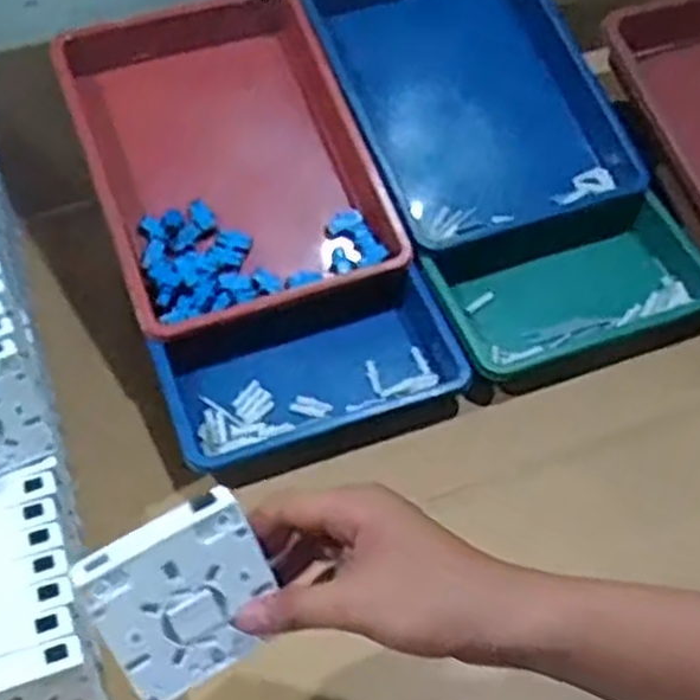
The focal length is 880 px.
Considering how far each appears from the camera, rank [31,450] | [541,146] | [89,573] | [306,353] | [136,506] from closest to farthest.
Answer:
[89,573]
[31,450]
[136,506]
[306,353]
[541,146]

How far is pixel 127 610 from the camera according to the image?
411mm

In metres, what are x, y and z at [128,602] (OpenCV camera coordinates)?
(-0.106, 0.121, 0.410)

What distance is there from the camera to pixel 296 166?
0.816 m

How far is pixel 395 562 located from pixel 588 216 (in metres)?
0.491

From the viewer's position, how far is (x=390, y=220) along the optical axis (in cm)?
76.8

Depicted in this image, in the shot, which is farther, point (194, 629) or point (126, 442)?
point (126, 442)

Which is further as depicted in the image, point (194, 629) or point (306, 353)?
point (306, 353)

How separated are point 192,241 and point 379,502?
39.4 centimetres

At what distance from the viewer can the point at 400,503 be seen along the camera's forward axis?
0.436 m

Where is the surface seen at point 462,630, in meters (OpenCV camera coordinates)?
(0.051, 0.128, 0.397)

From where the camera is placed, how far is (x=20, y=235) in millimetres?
829

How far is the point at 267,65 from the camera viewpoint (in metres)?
0.797

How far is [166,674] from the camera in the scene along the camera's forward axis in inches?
16.82

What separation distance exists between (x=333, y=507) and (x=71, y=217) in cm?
55.2

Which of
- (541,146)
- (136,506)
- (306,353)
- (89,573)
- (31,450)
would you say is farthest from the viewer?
(541,146)

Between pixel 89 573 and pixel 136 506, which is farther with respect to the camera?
pixel 136 506

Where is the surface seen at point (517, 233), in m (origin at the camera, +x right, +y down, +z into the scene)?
(0.150, -0.104, 0.806)

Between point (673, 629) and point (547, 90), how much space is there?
59.3 cm

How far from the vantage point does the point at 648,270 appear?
0.813 meters

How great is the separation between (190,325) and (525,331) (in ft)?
0.957

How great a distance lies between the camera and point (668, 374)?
2.501ft

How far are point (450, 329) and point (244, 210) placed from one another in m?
0.237
